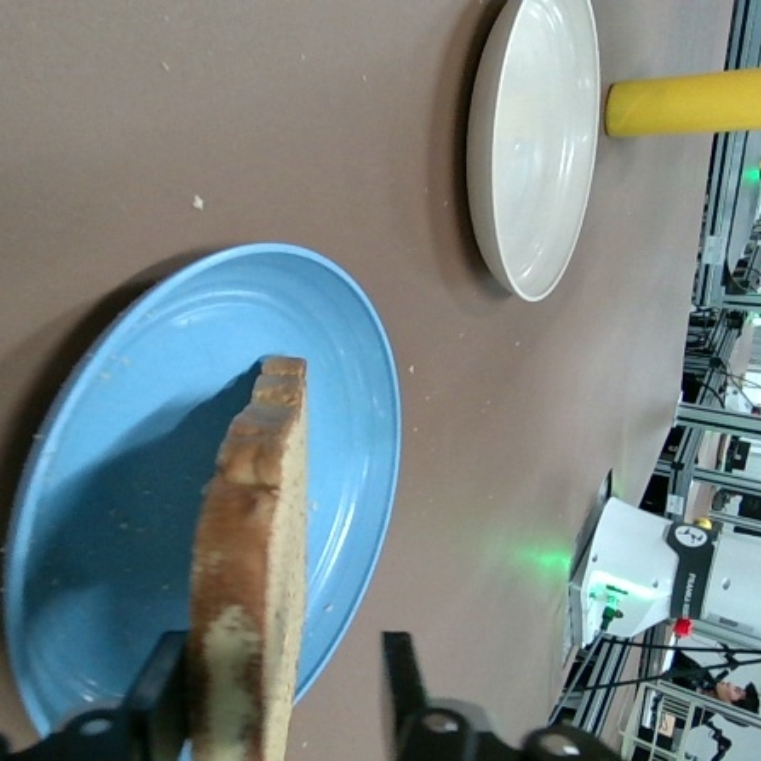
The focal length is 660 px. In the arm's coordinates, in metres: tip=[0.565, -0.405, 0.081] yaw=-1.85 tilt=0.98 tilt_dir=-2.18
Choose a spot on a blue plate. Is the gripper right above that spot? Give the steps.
Blue plate: pixel (118, 494)
Spot straight below the gripper: (76, 557)
Gap right in the picture ≈ 0.019 m
Gap up in the picture ≈ 0.014 m
Picture right, in the arm's axes = (cos(yaw), sin(yaw)) = (cos(-1.85), sin(-1.85)) = (-0.276, -0.961)
Picture up, in the arm's axes = (-sin(yaw), cos(yaw)) = (0.961, -0.276)
Move = gap right × picture right + gap up × picture up = 0.019 × (-0.276, -0.961) + 0.014 × (0.961, -0.276) = (0.008, -0.022) m
Target = tip + move = (0.565, -0.405) + (0.008, -0.022) = (0.573, -0.427) m
Distance to move = √(0.008² + (-0.022)²) = 0.023 m
Lined up (within 0.02 m)? 0.023 ≥ 0.02, so no
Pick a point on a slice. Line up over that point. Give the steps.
Slice: pixel (247, 613)
Spot straight below the gripper: (76, 557)
Gap right in the picture ≈ -0.017 m, ignoring height (the point only appears right of the landing spot because of the viewpoint)
Gap up in the picture ≈ 0.028 m, ignoring height (the point only appears below the landing spot because of the viewpoint)
Picture right, in the arm's axes = (cos(yaw), sin(yaw)) = (cos(-1.85), sin(-1.85)) = (-0.276, -0.961)
Picture up, in the arm's axes = (-sin(yaw), cos(yaw)) = (0.961, -0.276)
Move = gap right × picture right + gap up × picture up = -0.017 × (-0.276, -0.961) + 0.028 × (0.961, -0.276) = (0.032, 0.009) m
Target = tip + move = (0.565, -0.405) + (0.032, 0.009) = (0.597, -0.396) m
Distance to move = √(0.032² + 0.009²) = 0.033 m
Lined up to begin with (within 0.02 m)? 0.033 ≥ 0.02, so no
